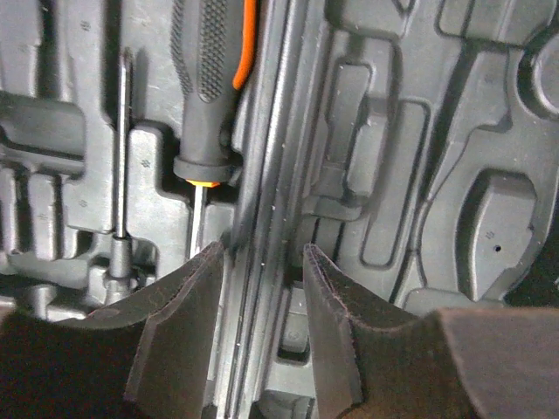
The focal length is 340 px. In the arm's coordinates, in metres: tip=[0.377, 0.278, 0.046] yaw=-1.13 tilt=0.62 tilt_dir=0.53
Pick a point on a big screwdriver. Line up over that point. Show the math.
Big screwdriver: pixel (212, 30)
Where the gripper would land: (262, 251)
Offset right in the image ≈ -0.015 m
Offset up in the image ≈ 0.087 m
Image right, in the arm's axes = (cos(yaw), sin(yaw)) = (cos(-1.13), sin(-1.13)) = (0.427, -0.904)
Image up, in the arm's axes = (-sin(yaw), cos(yaw)) = (0.904, 0.427)
Move = offset right × image right + offset up × image up = -0.015 × (0.427, -0.904) + 0.087 × (0.904, 0.427) = (0.072, 0.051) m
Target = tip + move = (0.377, 0.278) + (0.072, 0.051) = (0.449, 0.329) m
Length of the move = √(0.072² + 0.051²) = 0.088 m
Lined up before the move (within 0.02 m)? 0.088 ≥ 0.02, so no
